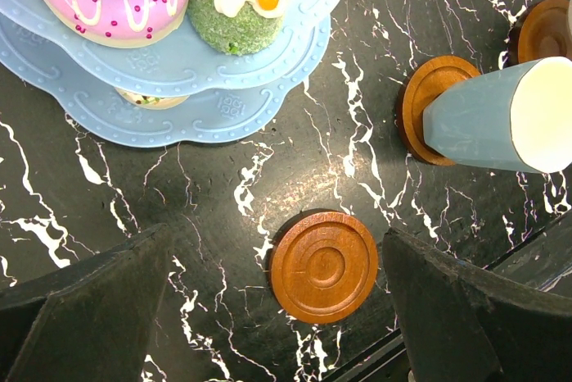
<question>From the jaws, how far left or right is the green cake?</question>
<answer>2.0 cm to the left</answer>
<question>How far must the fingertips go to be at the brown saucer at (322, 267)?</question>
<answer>~20.5 cm</answer>
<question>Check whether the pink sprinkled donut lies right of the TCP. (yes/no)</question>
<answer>no</answer>
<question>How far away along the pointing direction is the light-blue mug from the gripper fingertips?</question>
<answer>~11.1 cm</answer>
